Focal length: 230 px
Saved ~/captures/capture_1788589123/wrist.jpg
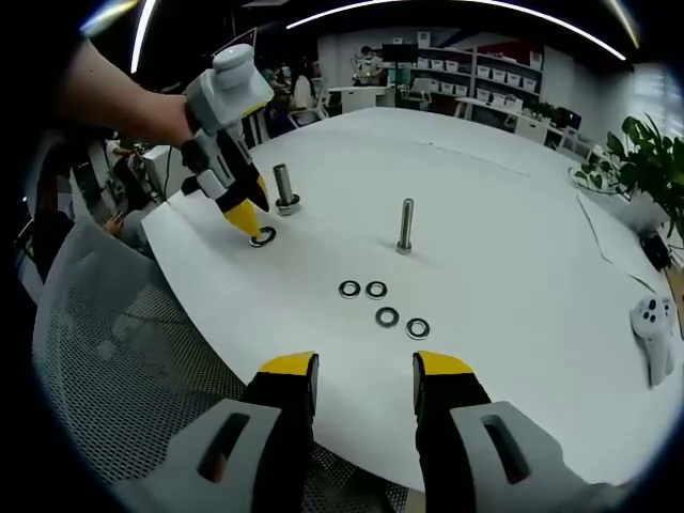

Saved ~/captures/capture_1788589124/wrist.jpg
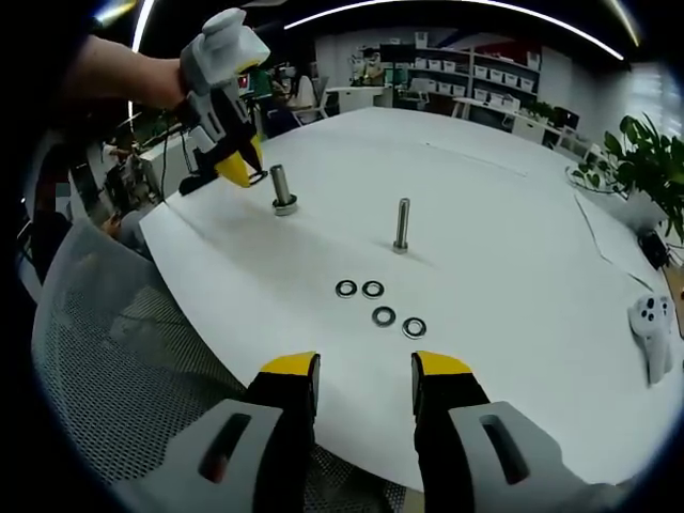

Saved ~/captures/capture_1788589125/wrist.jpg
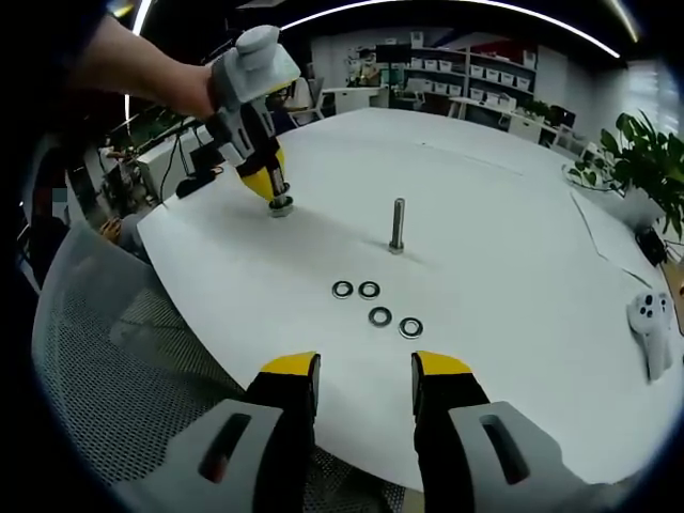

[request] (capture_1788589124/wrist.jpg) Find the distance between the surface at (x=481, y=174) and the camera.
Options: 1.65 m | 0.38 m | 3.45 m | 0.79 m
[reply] 0.38 m
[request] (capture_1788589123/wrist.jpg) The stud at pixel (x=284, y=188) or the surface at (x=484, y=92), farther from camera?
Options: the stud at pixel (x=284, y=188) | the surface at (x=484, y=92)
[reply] the surface at (x=484, y=92)
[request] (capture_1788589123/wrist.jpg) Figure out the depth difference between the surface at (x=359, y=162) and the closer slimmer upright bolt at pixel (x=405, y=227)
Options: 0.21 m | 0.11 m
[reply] 0.21 m
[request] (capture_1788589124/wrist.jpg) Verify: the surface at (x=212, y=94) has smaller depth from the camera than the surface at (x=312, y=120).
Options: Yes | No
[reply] Yes
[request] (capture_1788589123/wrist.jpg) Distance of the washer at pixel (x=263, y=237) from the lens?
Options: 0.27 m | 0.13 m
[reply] 0.27 m
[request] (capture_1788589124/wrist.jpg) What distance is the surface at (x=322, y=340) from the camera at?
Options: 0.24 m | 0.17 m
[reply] 0.17 m
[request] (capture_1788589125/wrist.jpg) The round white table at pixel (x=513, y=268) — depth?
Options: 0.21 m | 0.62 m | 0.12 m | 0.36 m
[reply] 0.21 m
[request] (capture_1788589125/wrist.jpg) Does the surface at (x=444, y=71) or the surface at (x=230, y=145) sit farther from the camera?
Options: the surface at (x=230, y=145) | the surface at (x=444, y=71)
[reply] the surface at (x=444, y=71)
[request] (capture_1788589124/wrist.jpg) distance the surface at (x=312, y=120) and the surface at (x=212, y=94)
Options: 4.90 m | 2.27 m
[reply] 2.27 m
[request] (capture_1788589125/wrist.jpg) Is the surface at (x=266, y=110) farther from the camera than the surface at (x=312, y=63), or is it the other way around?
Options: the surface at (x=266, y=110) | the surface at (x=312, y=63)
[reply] the surface at (x=312, y=63)
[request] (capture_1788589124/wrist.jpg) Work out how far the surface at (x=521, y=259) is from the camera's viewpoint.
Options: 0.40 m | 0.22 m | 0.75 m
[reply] 0.22 m
